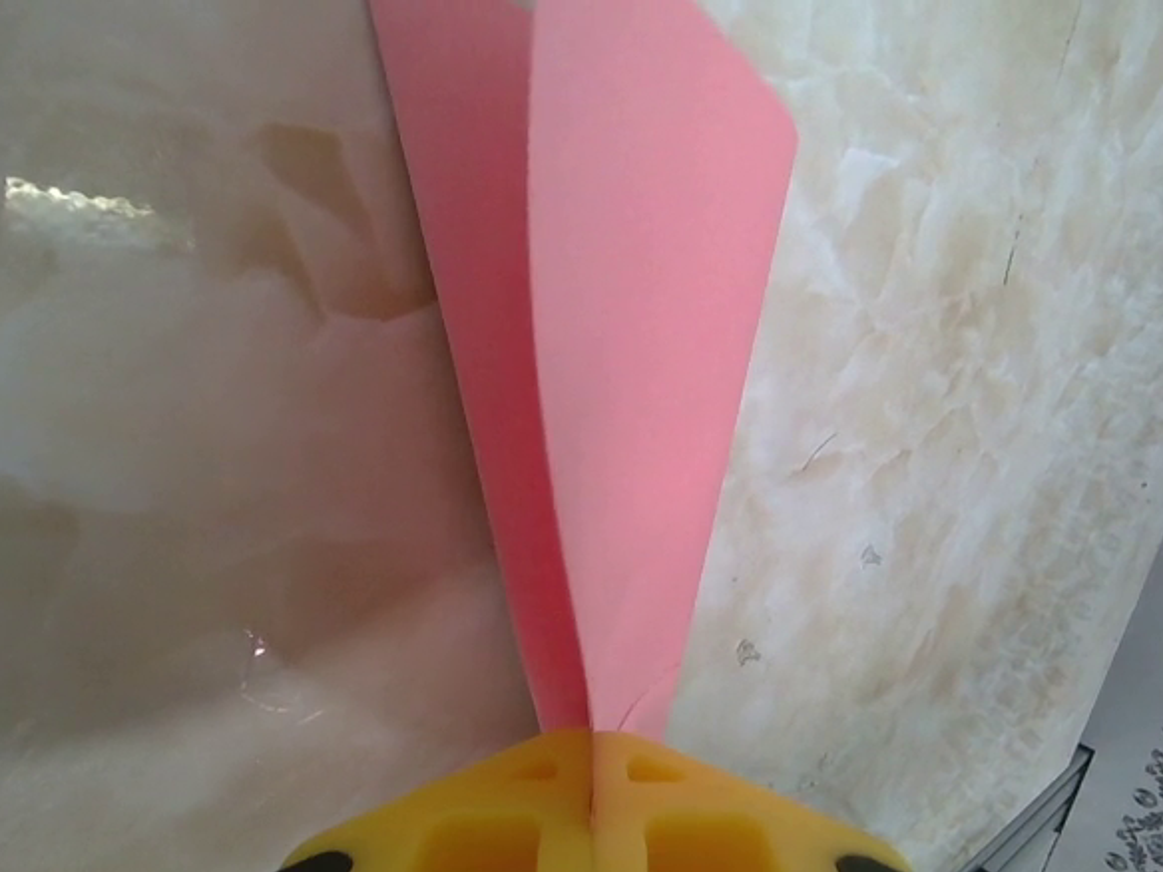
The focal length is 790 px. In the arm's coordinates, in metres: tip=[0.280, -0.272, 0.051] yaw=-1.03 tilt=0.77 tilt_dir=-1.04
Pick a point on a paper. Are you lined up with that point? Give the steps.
Paper: at (598, 148)
Spot straight below the gripper: (425, 634)
Offset right in the picture: about 0.029 m
Offset up in the picture: about 0.066 m
Picture right, in the arm's axes = (cos(yaw), sin(yaw)) = (cos(-1.03), sin(-1.03)) = (0.515, -0.857)
Picture up, in the arm's axes = (-sin(yaw), cos(yaw)) = (0.857, 0.515)
Move = offset right * picture right + offset up * picture up = 0.029 * (0.515, -0.857) + 0.066 * (0.857, 0.515) = (0.071, 0.009) m
Goal = tip + move = (0.280, -0.272) + (0.071, 0.009) = (0.351, -0.263) m
Distance to move = sqrt(0.071^2 + 0.009^2) = 0.072 m
Lined up (within 0.02 m)? 0.072 >= 0.02, so no
